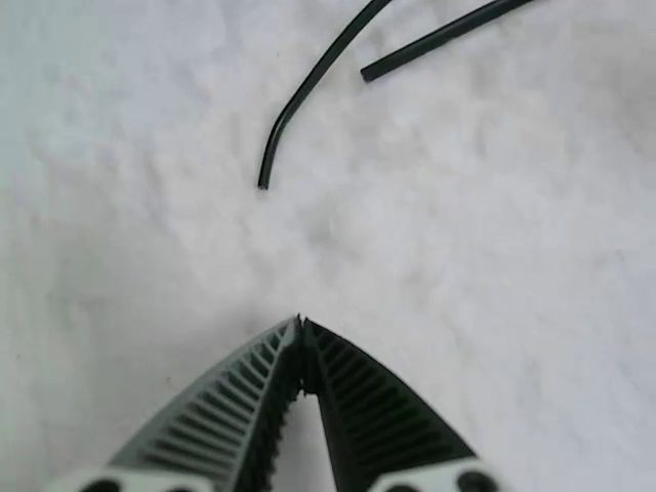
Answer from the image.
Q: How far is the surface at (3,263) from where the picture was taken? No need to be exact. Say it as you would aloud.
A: one hundred sixty-two millimetres
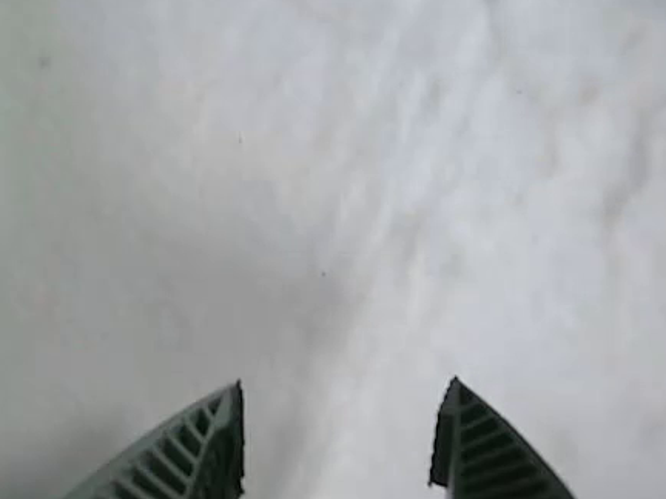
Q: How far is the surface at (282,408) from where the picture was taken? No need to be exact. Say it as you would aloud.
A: one hundred fifty-five millimetres
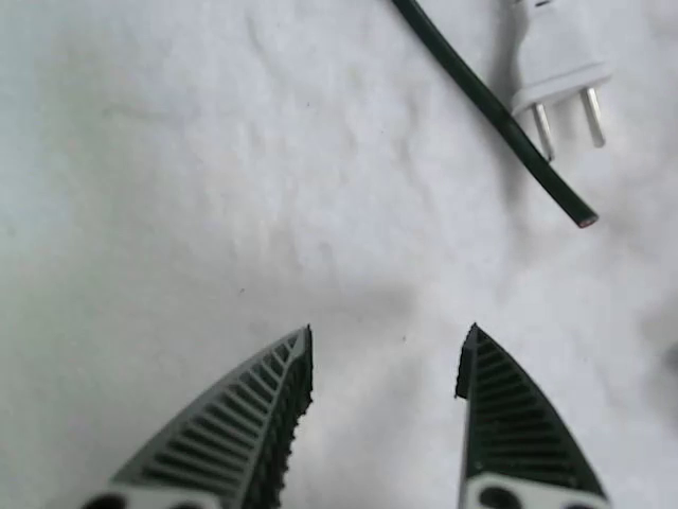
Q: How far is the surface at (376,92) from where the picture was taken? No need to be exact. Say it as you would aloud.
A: one hundred thirty-five millimetres
